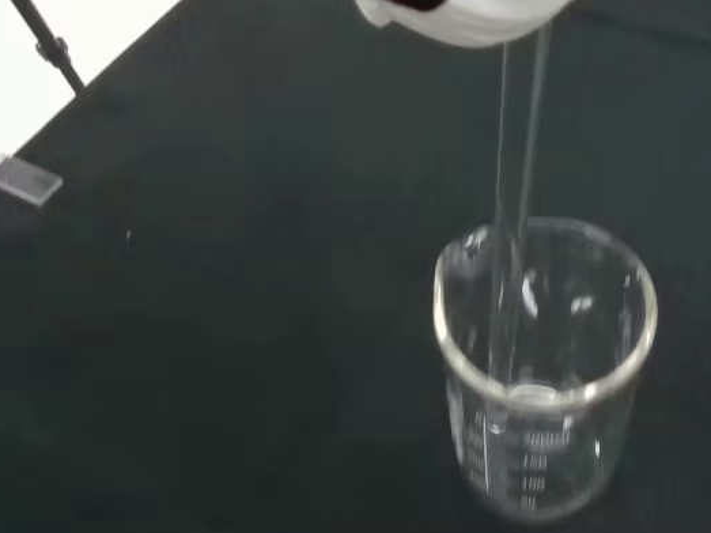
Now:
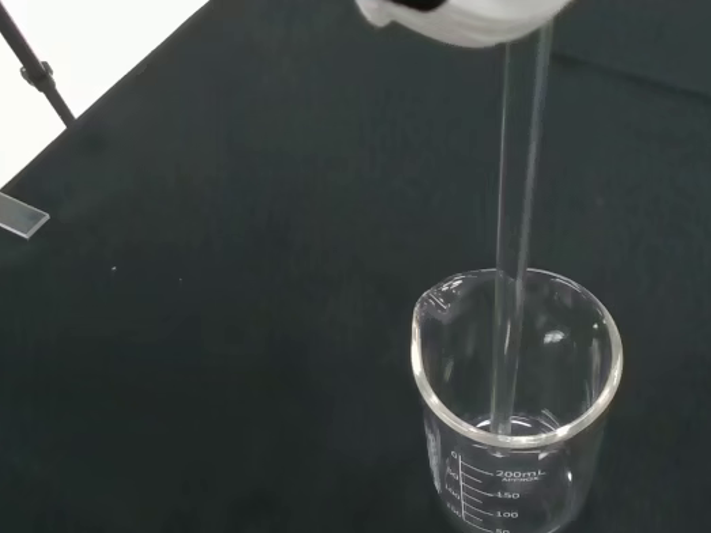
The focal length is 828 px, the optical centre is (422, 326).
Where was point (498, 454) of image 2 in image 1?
[523, 419]
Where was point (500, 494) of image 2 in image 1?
[526, 460]
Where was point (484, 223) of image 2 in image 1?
[507, 188]
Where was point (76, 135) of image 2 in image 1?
[89, 100]
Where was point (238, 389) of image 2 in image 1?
[254, 357]
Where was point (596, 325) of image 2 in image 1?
[627, 282]
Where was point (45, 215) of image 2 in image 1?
[58, 181]
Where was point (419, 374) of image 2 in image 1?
[442, 334]
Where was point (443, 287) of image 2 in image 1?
[467, 241]
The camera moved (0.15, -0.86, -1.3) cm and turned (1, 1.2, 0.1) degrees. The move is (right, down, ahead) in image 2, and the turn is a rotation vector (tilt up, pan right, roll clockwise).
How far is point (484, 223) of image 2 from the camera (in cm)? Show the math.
Match in image 1: (507, 188)
Lens distortion: small
With the camera's turn undone = (507, 188) rotated by (-1, -1.2, -0.1) degrees = (489, 203)
Shift in y = 203 - 223 = -20 px
Pixels from centre = 203 - 326 = -123 px
Depth = (focal length * move down - pixels from centre * move ahead) / shift = (828 * (-0.86) - (-123) * (-1.3)) / (-20) = (-712.08 - 159.9) / (-20) = -871.98 / (-20) = 43.6 cm
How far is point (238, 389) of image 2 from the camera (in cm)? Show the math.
Match in image 1: (254, 357)
Lens distortion: small
With the camera's turn undone = (254, 357) rotated by (-1, -1.2, -0.1) degrees = (236, 372)
Shift in y = 372 - 389 = -17 px
Pixels from centre = 372 - 326 = 46 px
Depth = (focal length * move down - pixels from centre * move ahead) / shift = (828 * (-0.86) - 46 * (-1.3)) / (-17) = (-712.08 - (-59.8)) / (-17) = -652.28 / (-17) = 38.4 cm
